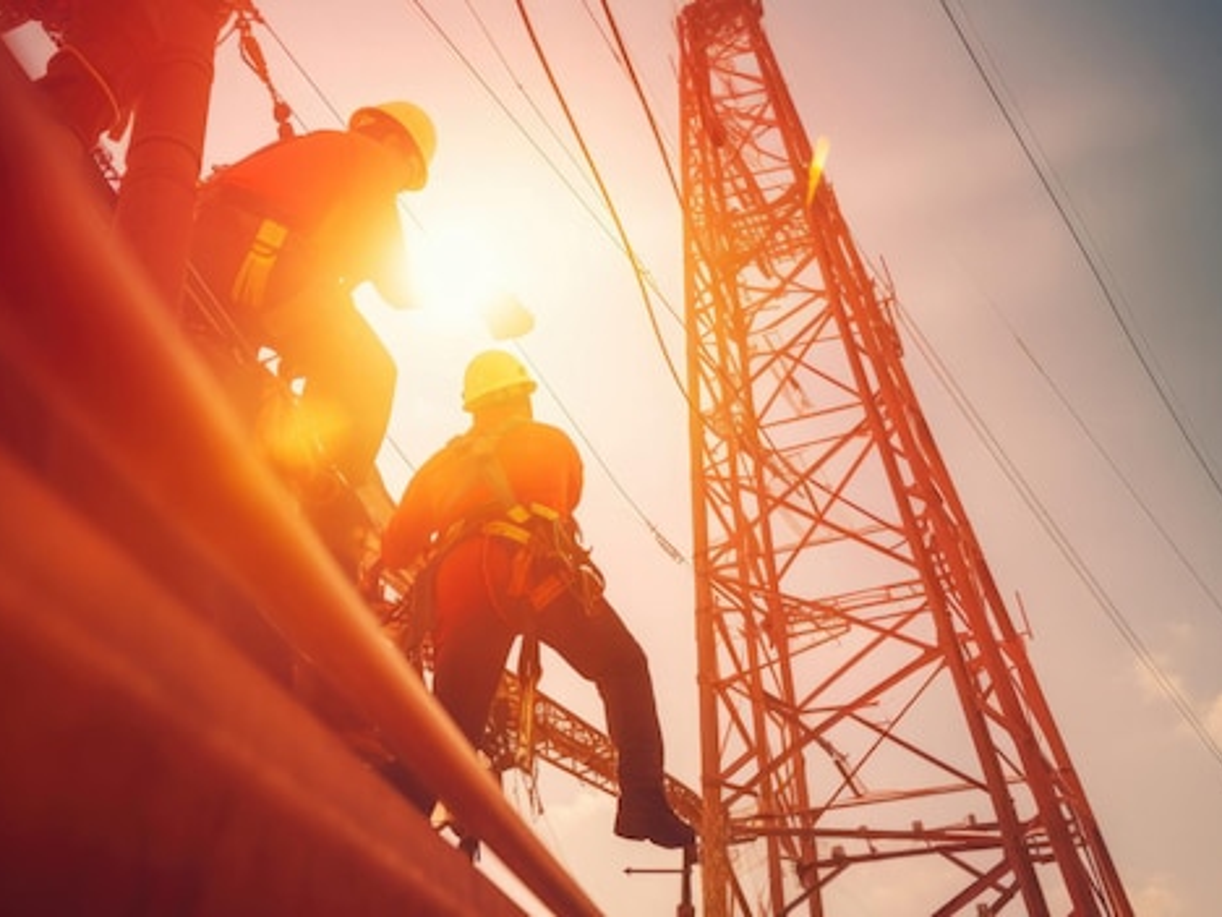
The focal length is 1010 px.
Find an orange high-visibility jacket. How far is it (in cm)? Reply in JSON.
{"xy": [476, 502], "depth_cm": 322.0}
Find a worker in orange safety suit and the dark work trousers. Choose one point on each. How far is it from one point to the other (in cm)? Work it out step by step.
Worker in orange safety suit: at (523, 581), depth ~ 304.7 cm
Dark work trousers: at (306, 335), depth ~ 299.6 cm
Difference in the image plane ~ 97.3 cm
Depth difference = 304.7 - 299.6 = 5.1 cm
Distance = sqrt(difference in the image plane**2 + depth difference**2) = sqrt(97.3**2 + 5.1**2) = 97.4 cm
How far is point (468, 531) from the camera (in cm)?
316.1
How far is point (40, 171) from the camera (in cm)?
96.1
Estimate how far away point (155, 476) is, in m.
1.028
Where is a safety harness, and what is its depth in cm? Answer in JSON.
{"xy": [528, 568], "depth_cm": 307.1}
